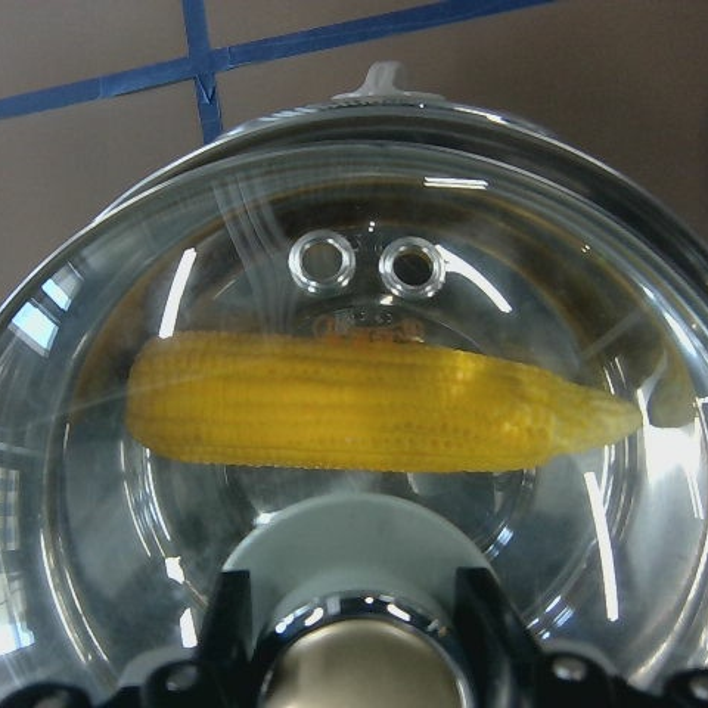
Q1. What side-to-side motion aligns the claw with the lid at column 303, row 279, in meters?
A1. Best guess: 0.012 meters to the left.

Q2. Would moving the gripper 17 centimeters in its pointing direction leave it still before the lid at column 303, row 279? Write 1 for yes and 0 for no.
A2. 0

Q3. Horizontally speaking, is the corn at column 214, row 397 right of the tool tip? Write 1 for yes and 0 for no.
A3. 0

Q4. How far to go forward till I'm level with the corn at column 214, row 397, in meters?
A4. 0.075 meters or so.

